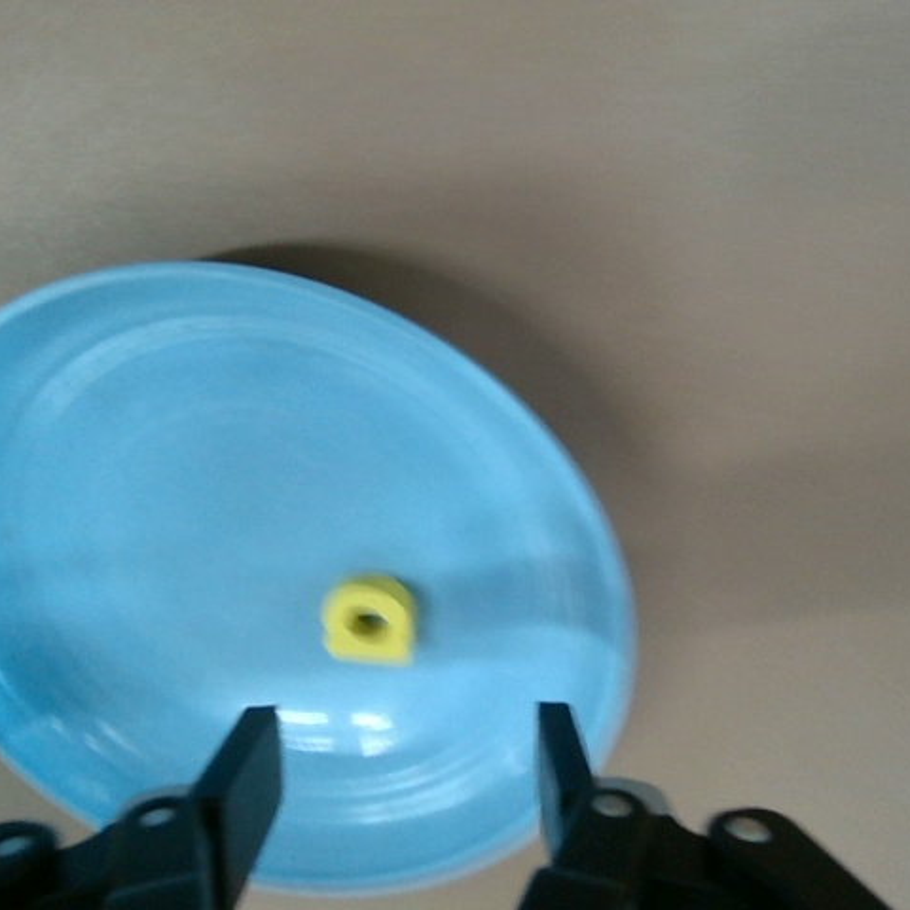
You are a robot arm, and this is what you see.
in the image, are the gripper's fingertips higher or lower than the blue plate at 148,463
lower

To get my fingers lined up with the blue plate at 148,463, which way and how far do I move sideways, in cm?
7.3 to the left

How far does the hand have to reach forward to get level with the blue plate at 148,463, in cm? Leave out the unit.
3.9

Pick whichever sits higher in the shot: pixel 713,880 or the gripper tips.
the gripper tips

